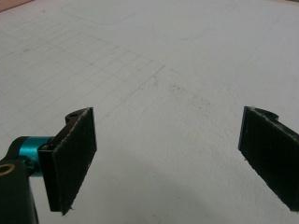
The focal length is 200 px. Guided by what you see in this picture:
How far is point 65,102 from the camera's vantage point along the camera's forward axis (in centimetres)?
20.9

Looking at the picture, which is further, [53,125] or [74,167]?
[53,125]

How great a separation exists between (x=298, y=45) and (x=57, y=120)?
11.76 inches

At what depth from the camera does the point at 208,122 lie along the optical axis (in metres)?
0.182

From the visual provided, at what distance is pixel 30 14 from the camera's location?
37.2 centimetres

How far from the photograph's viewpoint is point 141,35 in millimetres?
292

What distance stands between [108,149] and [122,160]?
0.016 m

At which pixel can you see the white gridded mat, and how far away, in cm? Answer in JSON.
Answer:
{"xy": [159, 61], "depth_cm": 24.9}

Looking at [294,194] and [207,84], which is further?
[207,84]

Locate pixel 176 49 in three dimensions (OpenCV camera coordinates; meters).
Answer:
(0.036, -0.081, 0.264)

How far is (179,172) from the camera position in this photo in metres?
0.152

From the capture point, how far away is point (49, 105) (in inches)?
8.12

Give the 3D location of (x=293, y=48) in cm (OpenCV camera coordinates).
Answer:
(17.9, -8.0, 25.4)

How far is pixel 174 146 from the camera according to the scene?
167 millimetres

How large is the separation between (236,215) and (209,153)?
0.152 feet

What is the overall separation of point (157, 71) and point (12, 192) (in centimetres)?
20.1

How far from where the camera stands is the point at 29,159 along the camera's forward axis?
0.072 m

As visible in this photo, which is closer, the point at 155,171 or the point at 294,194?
the point at 294,194
